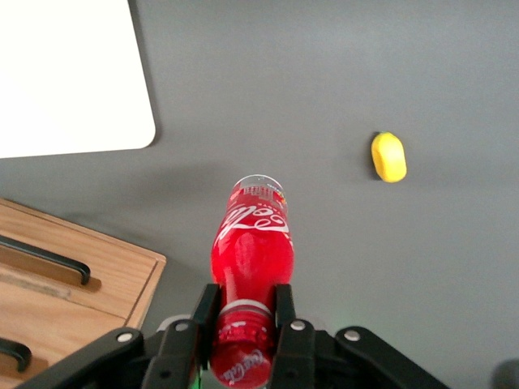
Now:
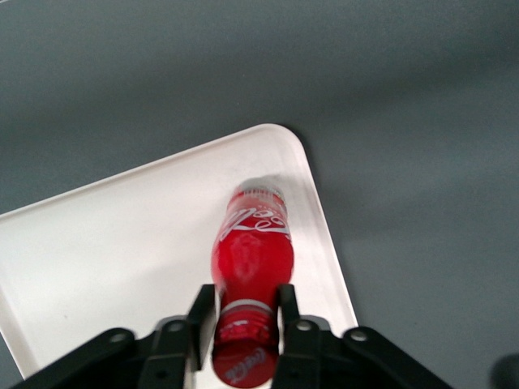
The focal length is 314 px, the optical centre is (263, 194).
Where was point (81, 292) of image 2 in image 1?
out of view
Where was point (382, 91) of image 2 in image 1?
out of view
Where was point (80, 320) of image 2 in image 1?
out of view
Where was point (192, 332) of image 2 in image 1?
on the gripper
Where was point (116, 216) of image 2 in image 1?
out of view
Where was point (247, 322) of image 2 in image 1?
moved
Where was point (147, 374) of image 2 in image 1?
on the gripper
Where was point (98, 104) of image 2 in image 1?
out of view
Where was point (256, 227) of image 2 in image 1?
moved
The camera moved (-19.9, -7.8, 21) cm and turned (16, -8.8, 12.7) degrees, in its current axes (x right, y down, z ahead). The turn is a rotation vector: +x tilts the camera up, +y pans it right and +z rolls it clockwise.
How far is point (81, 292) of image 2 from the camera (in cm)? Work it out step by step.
In image 1: out of view, so can't triangulate
Depth ≈ 33.3 cm
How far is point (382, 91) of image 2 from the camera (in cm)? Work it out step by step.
In image 1: out of view, so can't triangulate
Depth ≈ 28.4 cm
